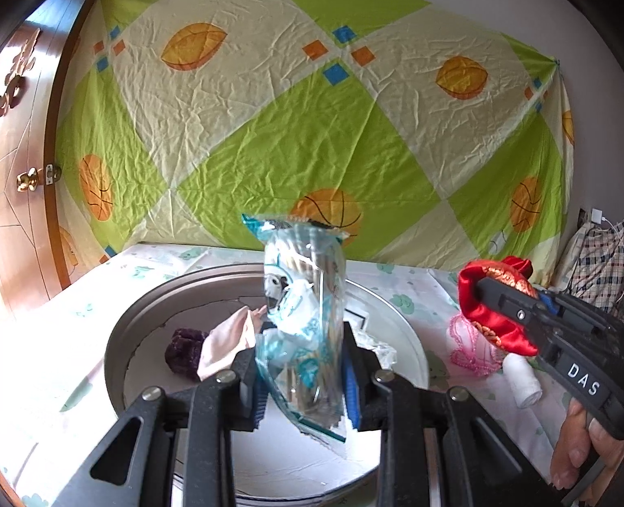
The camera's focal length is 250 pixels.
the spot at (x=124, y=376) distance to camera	0.152m
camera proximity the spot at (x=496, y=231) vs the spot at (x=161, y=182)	the spot at (x=161, y=182)
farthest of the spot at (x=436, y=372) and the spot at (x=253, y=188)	the spot at (x=253, y=188)
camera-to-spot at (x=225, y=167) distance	0.432m
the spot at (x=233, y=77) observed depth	0.366m
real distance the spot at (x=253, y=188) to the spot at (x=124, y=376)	0.381m
